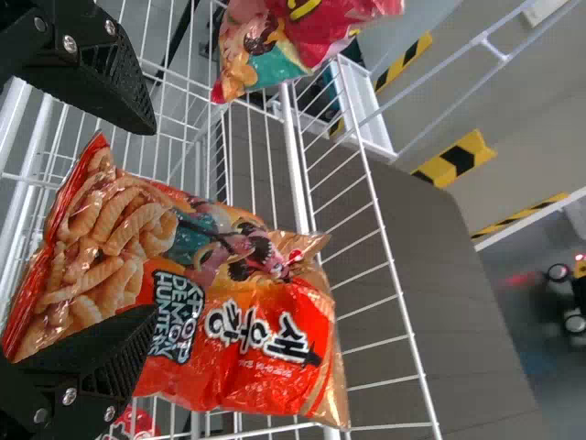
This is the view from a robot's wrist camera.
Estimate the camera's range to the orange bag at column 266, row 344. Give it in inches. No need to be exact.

Roughly 10 in from the viewpoint.

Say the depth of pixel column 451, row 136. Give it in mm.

That's 1443 mm.

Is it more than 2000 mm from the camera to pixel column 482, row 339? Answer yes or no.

no

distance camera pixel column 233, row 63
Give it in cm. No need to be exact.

I'd estimate 37 cm.

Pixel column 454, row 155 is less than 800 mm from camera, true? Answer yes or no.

no

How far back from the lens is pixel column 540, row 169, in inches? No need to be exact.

59 in or so.

